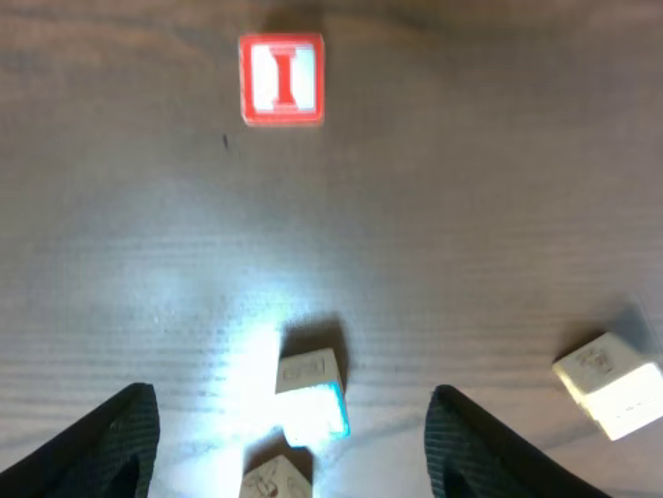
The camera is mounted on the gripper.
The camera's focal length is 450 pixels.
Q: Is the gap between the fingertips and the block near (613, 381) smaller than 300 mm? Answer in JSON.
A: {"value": true}
